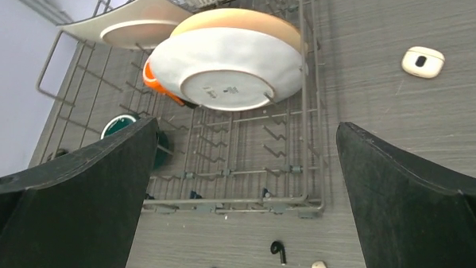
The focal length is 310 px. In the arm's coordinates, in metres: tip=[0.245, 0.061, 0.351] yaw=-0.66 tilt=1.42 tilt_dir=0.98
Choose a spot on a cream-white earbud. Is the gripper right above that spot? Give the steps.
Cream-white earbud: pixel (318, 266)
Where the gripper would land: (356, 220)
Error right in the image ~ -0.056 m
Error up in the image ~ -0.055 m
Image right, in the arm's axes = (cos(yaw), sin(yaw)) = (cos(-0.66), sin(-0.66)) = (0.790, -0.613)
Image up, in the arm's axes = (-sin(yaw), cos(yaw)) = (0.613, 0.790)
Move = error right * image right + error up * image up = -0.056 * (0.790, -0.613) + (-0.055) * (0.613, 0.790) = (-0.078, -0.009) m
New position = tip + move = (0.245, 0.061) + (-0.078, -0.009) = (0.167, 0.052) m
Length of the move = sqrt((-0.078)**2 + (-0.009)**2) = 0.079 m
Lined up (within 0.02 m)? 0.079 >= 0.02, so no
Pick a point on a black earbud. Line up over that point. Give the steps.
Black earbud: pixel (277, 246)
Where the gripper would land: (356, 220)
Error right in the image ~ -0.111 m
Error up in the image ~ -0.029 m
Image right, in the arm's axes = (cos(yaw), sin(yaw)) = (cos(-0.66), sin(-0.66)) = (0.790, -0.613)
Image up, in the arm's axes = (-sin(yaw), cos(yaw)) = (0.613, 0.790)
Move = error right * image right + error up * image up = -0.111 * (0.790, -0.613) + (-0.029) * (0.613, 0.790) = (-0.105, 0.045) m
New position = tip + move = (0.245, 0.061) + (-0.105, 0.045) = (0.140, 0.106) m
Length of the move = sqrt((-0.105)**2 + 0.045**2) = 0.114 m
Already lined up (within 0.02 m)? 0.114 >= 0.02, so no
